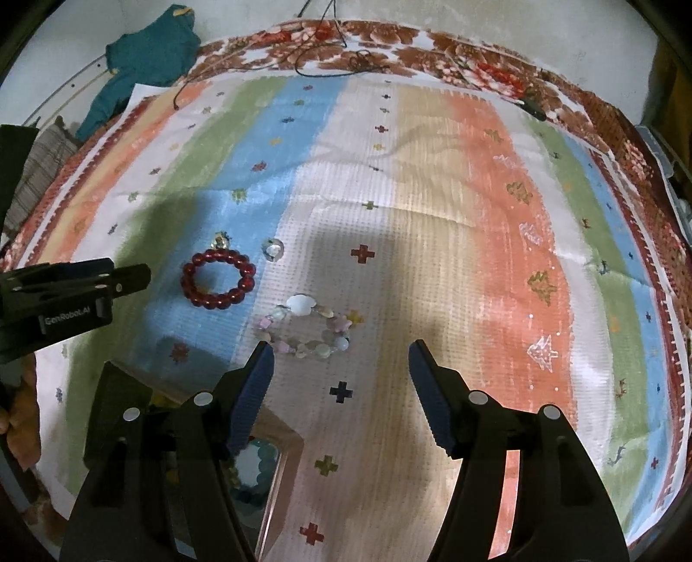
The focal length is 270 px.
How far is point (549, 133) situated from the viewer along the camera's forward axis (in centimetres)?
37.6

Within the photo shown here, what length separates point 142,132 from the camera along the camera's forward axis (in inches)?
14.68

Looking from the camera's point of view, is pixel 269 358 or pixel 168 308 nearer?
pixel 269 358

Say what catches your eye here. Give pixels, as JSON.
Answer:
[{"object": "turquoise bracelet", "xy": [261, 463]}, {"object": "red bracelet", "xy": [218, 281]}]

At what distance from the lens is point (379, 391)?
181 millimetres

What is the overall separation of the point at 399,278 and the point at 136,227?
0.314m

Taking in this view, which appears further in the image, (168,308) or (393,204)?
(393,204)

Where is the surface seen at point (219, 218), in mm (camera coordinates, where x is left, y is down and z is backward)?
(134, -68, -255)

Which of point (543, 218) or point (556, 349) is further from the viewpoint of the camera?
point (543, 218)

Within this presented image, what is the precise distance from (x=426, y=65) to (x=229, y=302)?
66.9 centimetres

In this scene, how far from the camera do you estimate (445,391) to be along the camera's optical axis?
7.9 cm

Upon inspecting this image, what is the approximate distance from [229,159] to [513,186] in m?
0.375

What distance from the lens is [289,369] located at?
0.622 feet

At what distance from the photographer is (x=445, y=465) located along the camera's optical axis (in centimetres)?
15.1

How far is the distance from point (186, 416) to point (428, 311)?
0.615 ft

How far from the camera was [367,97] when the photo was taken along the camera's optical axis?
0.377 metres

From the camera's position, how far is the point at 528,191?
11.02 inches

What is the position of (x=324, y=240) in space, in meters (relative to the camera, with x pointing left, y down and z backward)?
(0.019, -0.038, -0.237)
